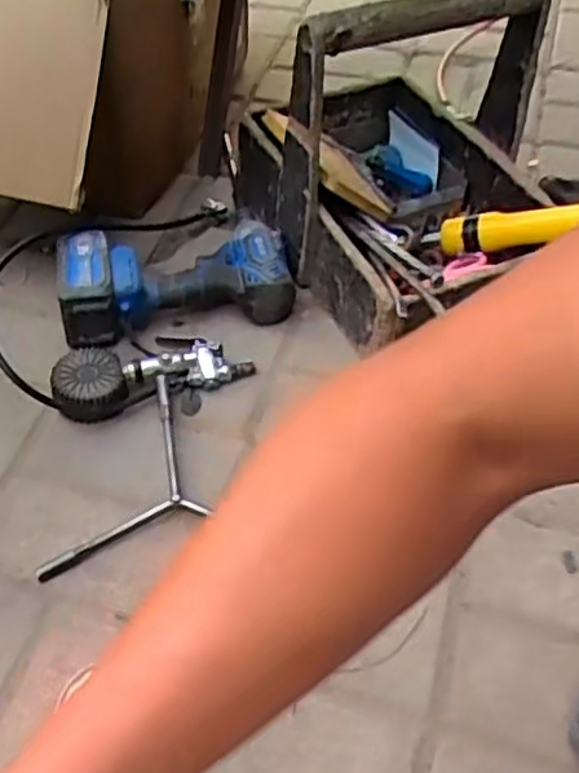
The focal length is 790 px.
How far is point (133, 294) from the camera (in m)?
0.818
